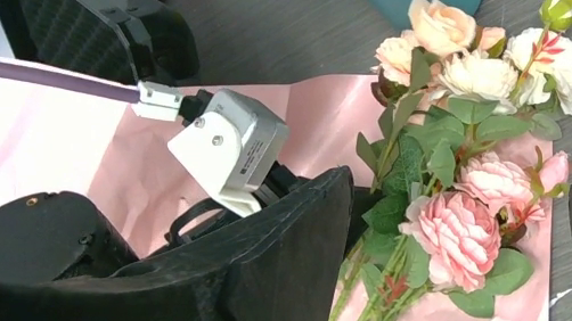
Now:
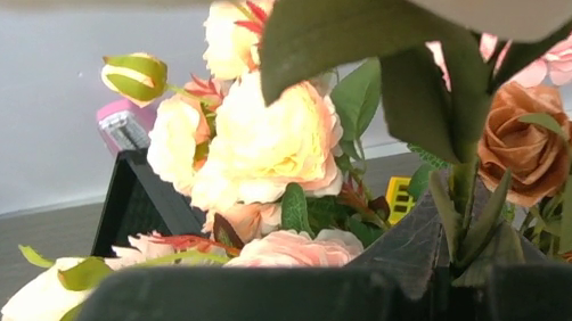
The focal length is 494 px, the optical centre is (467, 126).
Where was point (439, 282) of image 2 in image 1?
on the gripper
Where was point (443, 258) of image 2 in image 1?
on the gripper
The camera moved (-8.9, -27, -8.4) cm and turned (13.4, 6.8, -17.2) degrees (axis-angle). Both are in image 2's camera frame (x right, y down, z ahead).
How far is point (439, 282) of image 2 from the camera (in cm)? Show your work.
Match in image 1: it moves with the camera, so can't triangulate
Depth ≈ 6.8 cm
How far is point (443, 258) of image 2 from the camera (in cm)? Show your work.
Match in image 1: it moves with the camera, so can't triangulate
Depth ≈ 8.3 cm
